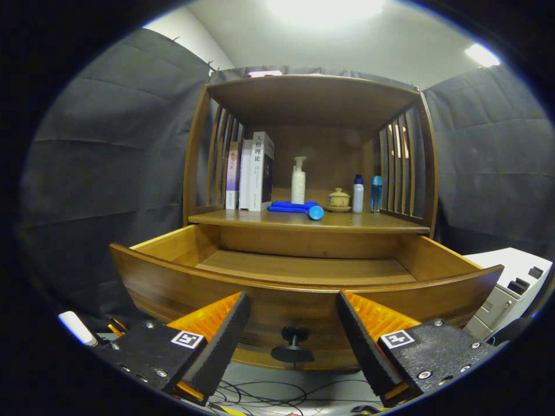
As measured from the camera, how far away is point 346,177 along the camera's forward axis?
2.187ft

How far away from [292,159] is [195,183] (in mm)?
397

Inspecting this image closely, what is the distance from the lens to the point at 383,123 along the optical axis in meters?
0.53

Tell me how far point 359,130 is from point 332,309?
727mm

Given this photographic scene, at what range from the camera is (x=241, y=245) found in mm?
493

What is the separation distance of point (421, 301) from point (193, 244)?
419 mm

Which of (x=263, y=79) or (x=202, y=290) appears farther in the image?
(x=263, y=79)

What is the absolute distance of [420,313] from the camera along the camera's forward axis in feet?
0.40

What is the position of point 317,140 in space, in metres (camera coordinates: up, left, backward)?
(0.299, -0.146, -0.669)

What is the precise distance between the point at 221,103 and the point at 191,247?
0.46 metres

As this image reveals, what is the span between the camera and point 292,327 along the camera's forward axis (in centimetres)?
14.2

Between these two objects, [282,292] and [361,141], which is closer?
[282,292]

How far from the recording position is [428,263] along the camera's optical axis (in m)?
0.26

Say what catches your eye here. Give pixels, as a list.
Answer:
- knob (293,341)

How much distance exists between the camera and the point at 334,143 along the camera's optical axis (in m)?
0.66

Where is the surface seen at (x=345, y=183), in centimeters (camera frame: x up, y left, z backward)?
(10.7, -25.1, -67.0)

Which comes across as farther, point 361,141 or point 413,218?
point 361,141

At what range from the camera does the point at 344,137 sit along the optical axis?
65.1cm
